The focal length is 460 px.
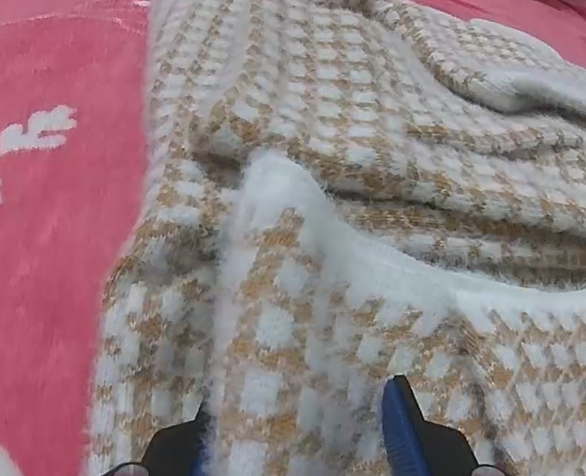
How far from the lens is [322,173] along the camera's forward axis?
138mm

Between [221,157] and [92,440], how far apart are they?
88 mm

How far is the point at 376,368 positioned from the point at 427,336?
0.063 feet

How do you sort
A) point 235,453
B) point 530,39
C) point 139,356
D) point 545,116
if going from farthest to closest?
point 530,39 → point 545,116 → point 139,356 → point 235,453

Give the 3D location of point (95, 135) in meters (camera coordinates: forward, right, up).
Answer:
(0.176, -0.082, 0.044)

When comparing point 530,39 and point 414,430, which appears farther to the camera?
point 530,39

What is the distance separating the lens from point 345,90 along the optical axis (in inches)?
6.62

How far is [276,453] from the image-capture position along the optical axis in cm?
8.6

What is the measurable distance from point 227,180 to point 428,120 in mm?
81

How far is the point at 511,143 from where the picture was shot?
6.79 inches

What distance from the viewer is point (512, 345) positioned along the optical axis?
4.75 inches

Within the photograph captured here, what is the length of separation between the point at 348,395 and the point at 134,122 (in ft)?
0.47

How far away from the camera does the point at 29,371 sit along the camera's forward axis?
4.32 inches

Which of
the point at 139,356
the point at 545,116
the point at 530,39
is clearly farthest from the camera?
the point at 530,39

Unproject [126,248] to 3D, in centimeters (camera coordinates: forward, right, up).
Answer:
(12.5, -4.8, -0.2)

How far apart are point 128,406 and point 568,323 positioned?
0.439ft

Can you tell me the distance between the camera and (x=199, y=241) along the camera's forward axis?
12.6cm

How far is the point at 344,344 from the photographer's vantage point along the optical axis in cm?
11.6

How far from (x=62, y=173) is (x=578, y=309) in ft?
0.64

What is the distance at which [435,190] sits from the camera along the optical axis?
0.473ft

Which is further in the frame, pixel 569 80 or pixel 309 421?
pixel 569 80

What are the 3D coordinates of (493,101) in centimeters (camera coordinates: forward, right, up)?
(18.7, 8.9, 6.3)

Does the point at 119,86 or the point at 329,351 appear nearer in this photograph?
the point at 329,351
